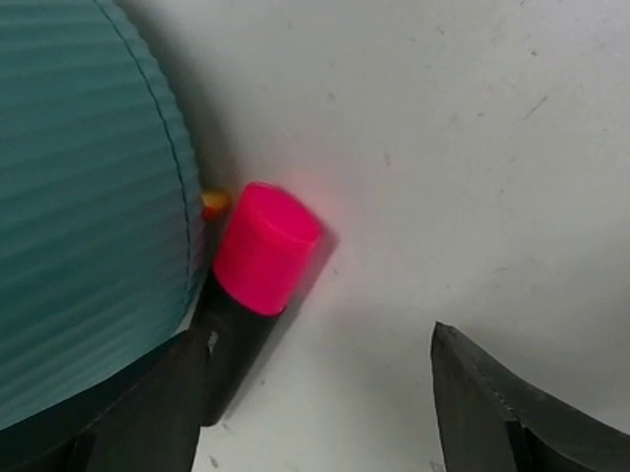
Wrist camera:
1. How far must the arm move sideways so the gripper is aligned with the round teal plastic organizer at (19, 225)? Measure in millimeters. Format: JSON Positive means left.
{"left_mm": 61}
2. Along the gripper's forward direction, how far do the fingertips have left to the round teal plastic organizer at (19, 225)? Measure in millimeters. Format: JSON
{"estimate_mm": 6}
